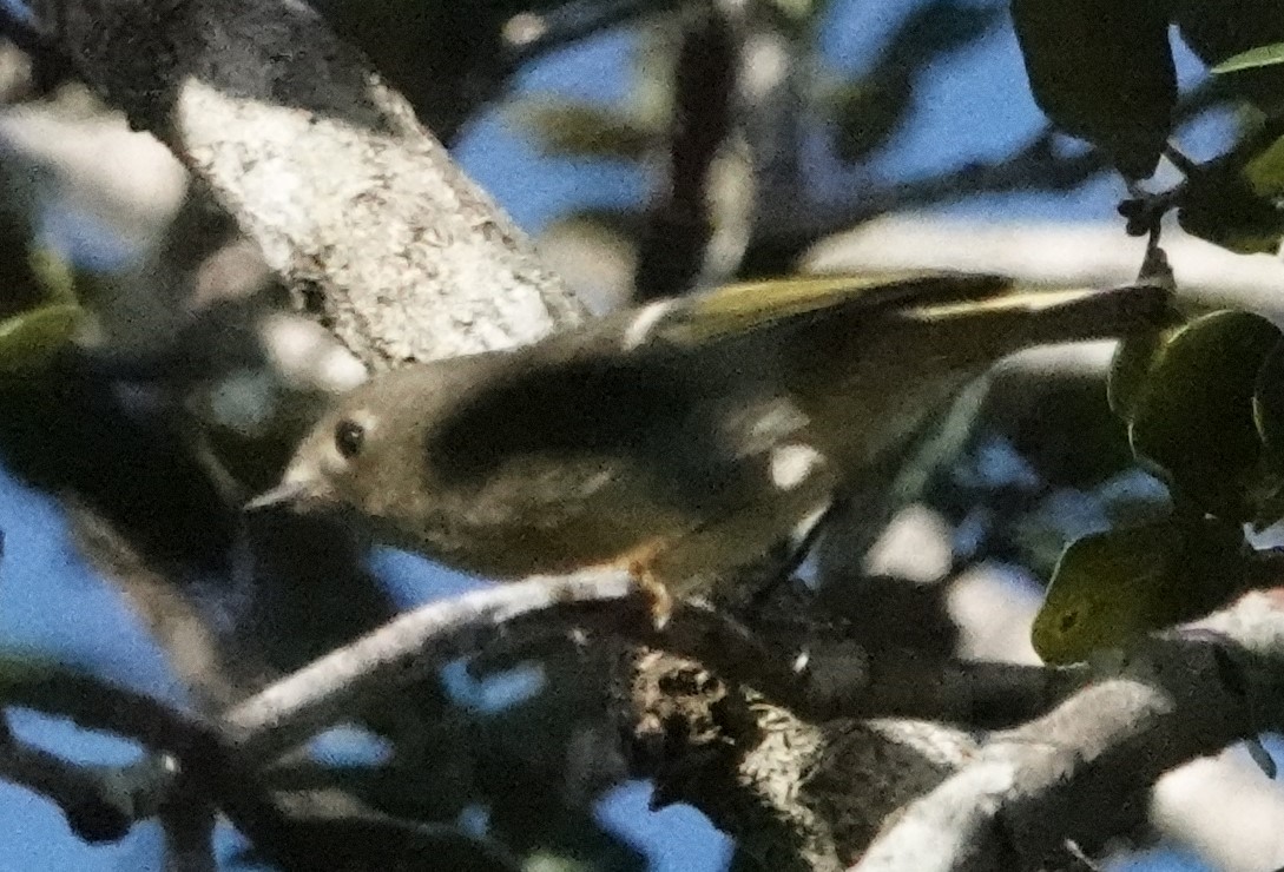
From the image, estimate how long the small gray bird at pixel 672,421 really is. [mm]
112 millimeters
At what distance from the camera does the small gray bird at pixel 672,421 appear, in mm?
353 millimeters
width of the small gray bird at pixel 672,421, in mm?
34 millimeters
